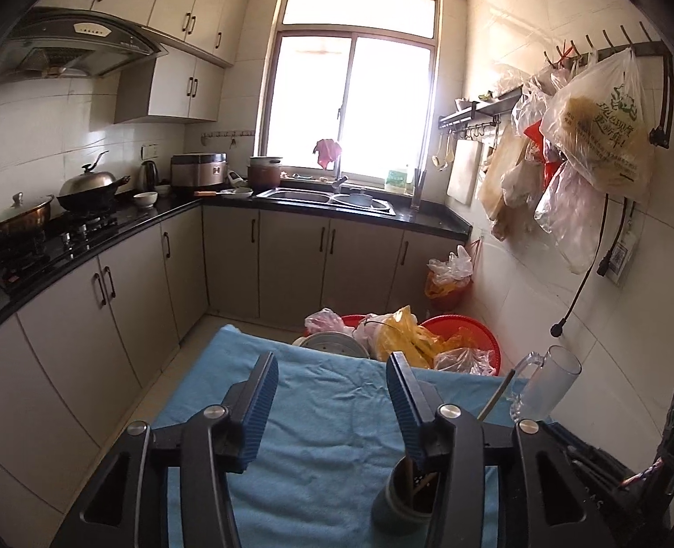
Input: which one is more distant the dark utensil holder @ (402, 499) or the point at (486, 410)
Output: the point at (486, 410)
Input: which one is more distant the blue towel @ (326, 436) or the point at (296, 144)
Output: the point at (296, 144)
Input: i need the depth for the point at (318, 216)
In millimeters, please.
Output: approx. 1345 millimeters
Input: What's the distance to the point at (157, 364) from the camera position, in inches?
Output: approx. 44.6 inches
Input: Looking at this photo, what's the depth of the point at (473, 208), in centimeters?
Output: approx. 126.6 centimeters
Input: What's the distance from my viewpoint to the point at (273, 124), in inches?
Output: approx. 69.7 inches
